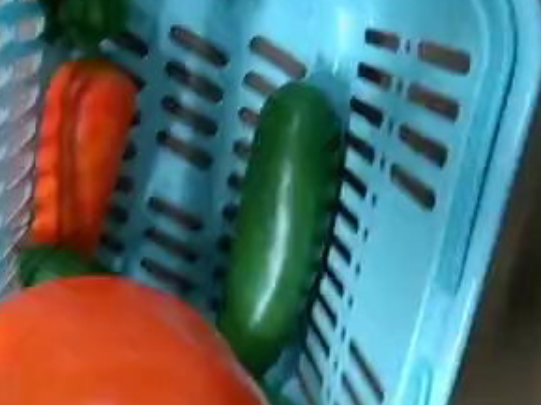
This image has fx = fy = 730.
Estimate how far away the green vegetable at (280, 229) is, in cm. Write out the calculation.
Real size ≈ 4.6 cm
Opposite edges: (237, 221), (327, 238)
Apparent size = √((327 - 237)² + (238 - 221)²) = 92 px
Distance from the camera = focal length × real size / apparent size = 730 × 4.6 / 92 = 36.5 cm
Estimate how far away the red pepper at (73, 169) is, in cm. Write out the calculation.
Real size ≈ 9.3 cm
Opposite edges: (54, 243), (102, 58)
Apparent size = √((102 - 54)² + (243 - 58)²) = 191 px
Distance from the camera = focal length × real size / apparent size = 730 × 9.3 / 191 = 35.5 cm
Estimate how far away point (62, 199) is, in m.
0.355
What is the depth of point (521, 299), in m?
0.420
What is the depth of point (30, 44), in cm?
32.9
